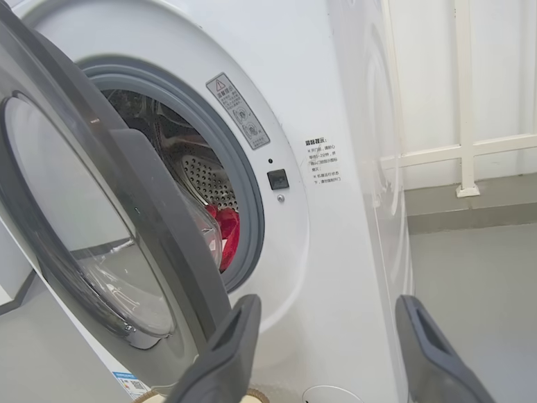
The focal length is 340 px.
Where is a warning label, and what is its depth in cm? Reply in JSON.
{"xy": [226, 94], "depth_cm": 33.9}
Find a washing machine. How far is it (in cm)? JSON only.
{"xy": [159, 75], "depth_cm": 34.7}
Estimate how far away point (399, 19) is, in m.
0.893
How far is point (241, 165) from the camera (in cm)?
37.3
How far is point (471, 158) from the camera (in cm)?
98.1
